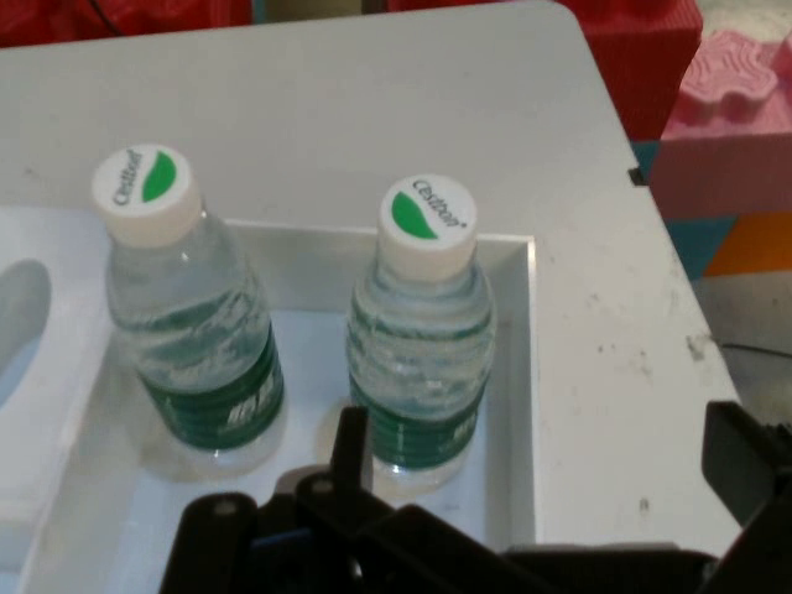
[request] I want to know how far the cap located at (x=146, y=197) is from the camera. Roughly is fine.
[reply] 236 millimetres
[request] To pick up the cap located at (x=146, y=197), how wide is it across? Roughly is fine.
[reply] 31 millimetres
